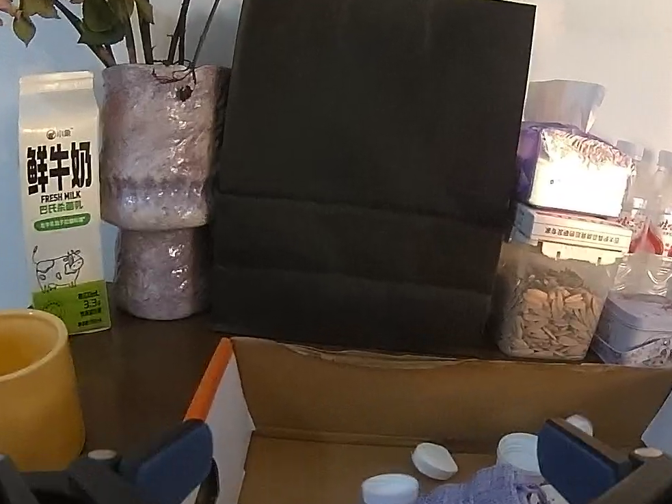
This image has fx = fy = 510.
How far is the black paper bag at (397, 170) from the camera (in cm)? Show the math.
Physical span ≈ 26.0 cm
Edges: (217, 150), (515, 183)
Span in pixels = √((515 − 217)² + (183 − 150)²) = 300 px
Depth = focal length × physical span / span in pixels = 510 × 26.0 / 300 = 44.2 cm
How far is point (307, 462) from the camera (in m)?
0.309
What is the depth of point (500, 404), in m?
0.330
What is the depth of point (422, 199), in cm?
43.4
